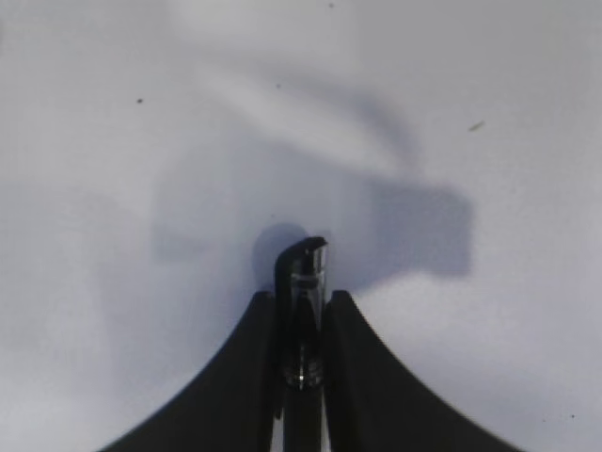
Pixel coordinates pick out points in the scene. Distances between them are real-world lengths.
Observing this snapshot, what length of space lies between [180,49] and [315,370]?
0.085 m

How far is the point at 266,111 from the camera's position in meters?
0.114

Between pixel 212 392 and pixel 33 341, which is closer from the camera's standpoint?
pixel 212 392

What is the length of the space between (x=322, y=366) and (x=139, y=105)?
0.078 meters

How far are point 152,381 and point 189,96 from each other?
7.7cm

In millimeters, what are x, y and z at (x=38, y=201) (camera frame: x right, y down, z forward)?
(-65, -2, 115)

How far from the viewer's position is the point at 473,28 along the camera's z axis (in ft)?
0.370

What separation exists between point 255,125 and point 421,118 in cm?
4.2

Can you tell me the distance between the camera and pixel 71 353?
0.124 meters

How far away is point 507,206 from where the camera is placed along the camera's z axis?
4.85 inches

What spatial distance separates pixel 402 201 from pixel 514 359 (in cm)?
5.8

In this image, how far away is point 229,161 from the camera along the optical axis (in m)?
0.116

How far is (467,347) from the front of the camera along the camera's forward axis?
131 mm

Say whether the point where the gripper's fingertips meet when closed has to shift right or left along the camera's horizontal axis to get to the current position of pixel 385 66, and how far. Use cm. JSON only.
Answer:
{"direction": "right", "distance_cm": 2.1}

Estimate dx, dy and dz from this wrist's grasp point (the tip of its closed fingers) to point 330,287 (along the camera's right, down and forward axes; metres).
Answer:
(0.009, -0.004, 0.004)

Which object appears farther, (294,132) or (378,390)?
(294,132)

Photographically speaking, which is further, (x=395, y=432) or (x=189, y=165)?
(x=189, y=165)

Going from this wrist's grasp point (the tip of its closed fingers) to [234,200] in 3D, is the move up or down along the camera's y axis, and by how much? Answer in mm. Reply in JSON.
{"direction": "up", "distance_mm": 28}

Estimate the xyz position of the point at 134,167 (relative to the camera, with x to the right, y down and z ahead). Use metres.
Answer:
(-0.042, -0.010, 0.115)

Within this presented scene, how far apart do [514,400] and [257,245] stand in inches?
3.48

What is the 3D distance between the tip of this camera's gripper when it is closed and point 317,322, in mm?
8

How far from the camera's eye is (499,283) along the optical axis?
5.04 inches

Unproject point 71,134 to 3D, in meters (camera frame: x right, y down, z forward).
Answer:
(-0.056, -0.018, 0.112)

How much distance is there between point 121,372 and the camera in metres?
0.126

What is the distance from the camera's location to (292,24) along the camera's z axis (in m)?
0.110
